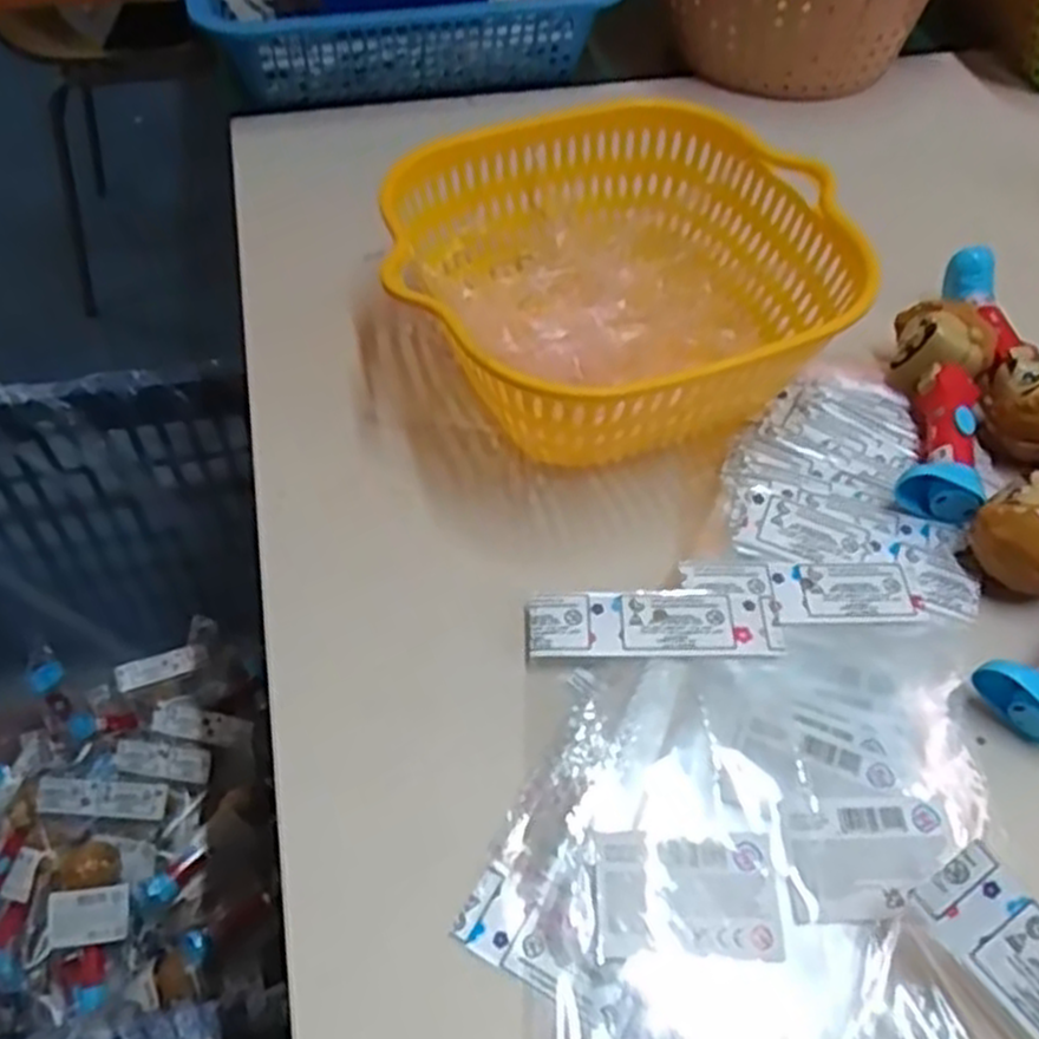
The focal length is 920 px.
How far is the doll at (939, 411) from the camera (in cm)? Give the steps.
Edges: (943, 301), (929, 519)
Actual span ≈ 10.1 cm
Span in the image = √((943 − 929)² + (519 − 301)²) = 218 px
Depth = focal length × actual span ÷ span in the image = 920 × 10.1 ÷ 218 = 42.6 cm
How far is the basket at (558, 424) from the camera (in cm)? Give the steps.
Edges: (381, 280), (879, 280)
Actual span ≈ 24.0 cm
Span in the image = 879 − 381 = 498 px
Depth = focal length × actual span ÷ span in the image = 920 × 24.0 ÷ 498 = 44.3 cm
